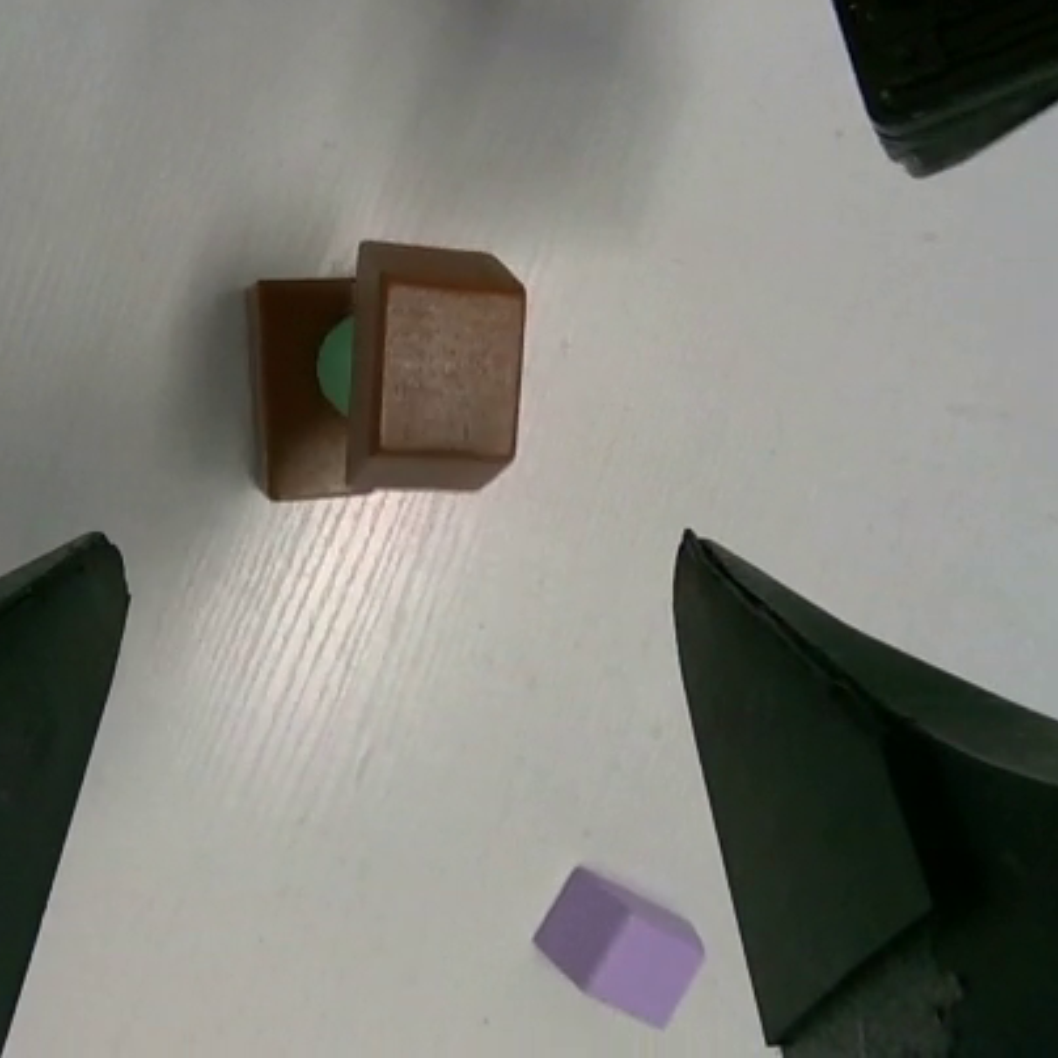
If you rotated the image a full 360 degrees, which side of the brown block @ (436,312) would the lilac block @ (624,946) be on, left or right?
A) right
B) left
A) right
If I'm facing the camera, should I look to my left or right of the lilac block @ (624,946) to find the brown block @ (436,312)?
A) left
B) right
B) right
Would the lilac block @ (624,946) need a longer hook than the brown block @ (436,312) to pull it in to the camera?
A) yes
B) no
A) yes
